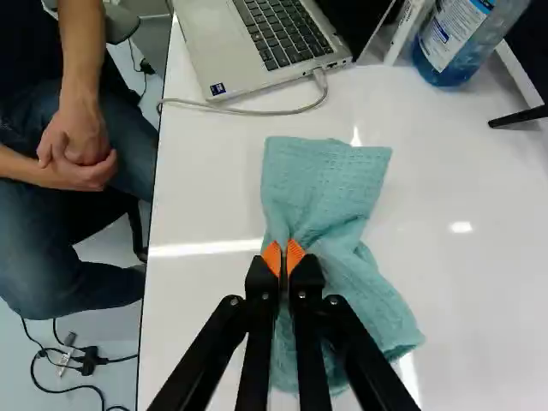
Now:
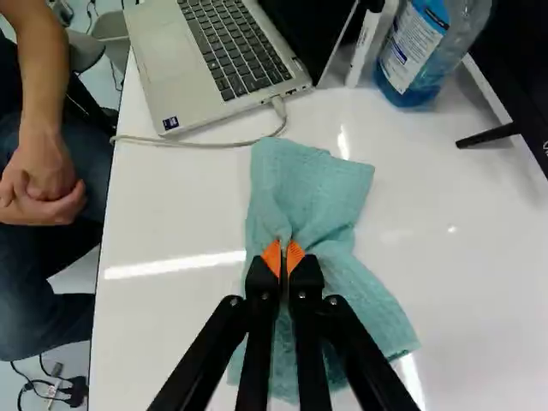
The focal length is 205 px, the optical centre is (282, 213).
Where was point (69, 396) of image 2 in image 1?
[81, 364]
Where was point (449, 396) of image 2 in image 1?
[476, 348]
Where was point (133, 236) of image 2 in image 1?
[182, 190]
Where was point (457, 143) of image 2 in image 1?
[490, 123]
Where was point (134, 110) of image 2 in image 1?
[182, 75]
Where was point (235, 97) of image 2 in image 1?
[278, 67]
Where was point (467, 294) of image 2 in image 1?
[495, 260]
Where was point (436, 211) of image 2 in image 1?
[468, 184]
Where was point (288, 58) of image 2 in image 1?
[330, 34]
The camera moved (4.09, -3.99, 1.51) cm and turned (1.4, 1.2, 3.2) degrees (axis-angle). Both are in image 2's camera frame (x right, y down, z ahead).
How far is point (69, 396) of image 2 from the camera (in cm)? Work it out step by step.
Match in image 1: (81, 364)
Lens distortion: too large to triangulate
Depth ≈ 77.8 cm
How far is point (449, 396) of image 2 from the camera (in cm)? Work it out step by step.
Match in image 1: (476, 348)
Lens distortion: too large to triangulate
Depth ≈ 17.6 cm
